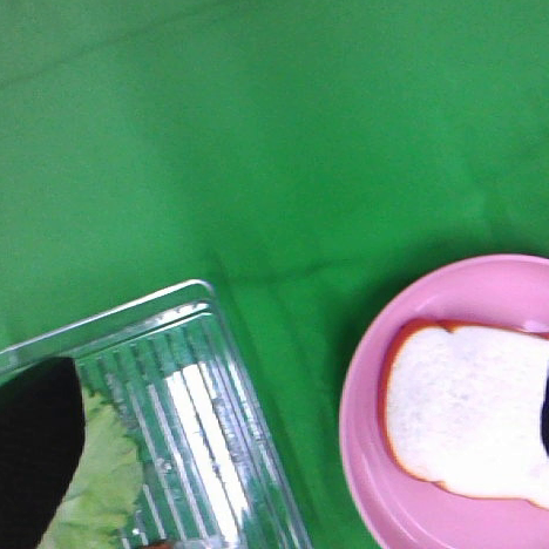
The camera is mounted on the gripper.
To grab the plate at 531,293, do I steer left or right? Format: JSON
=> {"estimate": "right"}
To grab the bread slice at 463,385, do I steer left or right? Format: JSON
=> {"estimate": "right"}
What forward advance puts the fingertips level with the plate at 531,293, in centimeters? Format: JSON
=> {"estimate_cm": 22.8}
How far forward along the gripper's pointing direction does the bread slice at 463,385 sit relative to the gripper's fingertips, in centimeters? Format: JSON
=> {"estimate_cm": 19.2}
